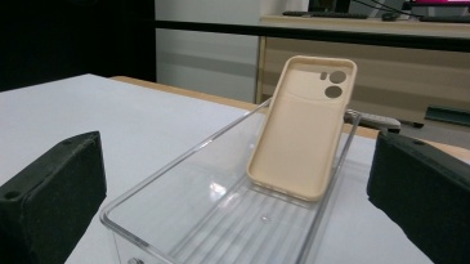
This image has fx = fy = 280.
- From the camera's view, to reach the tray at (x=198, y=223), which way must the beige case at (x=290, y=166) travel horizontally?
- left
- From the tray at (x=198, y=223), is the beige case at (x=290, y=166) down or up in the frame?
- up
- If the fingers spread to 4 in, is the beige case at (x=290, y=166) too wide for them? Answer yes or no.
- no
